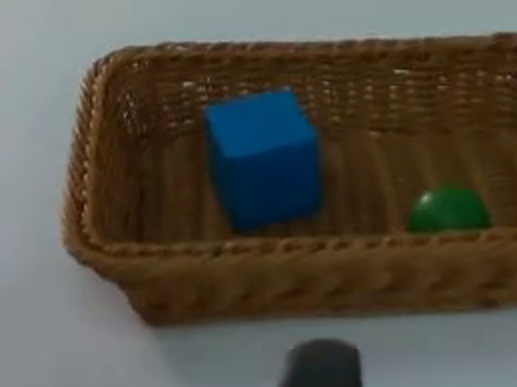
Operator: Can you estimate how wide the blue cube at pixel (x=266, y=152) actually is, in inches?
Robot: 2 inches.
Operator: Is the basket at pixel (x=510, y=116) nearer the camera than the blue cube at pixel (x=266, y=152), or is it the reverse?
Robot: The blue cube.
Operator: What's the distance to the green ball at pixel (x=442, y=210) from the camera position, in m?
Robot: 0.61 metres.
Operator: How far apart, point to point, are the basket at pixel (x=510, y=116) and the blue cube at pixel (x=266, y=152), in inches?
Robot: 7 inches.
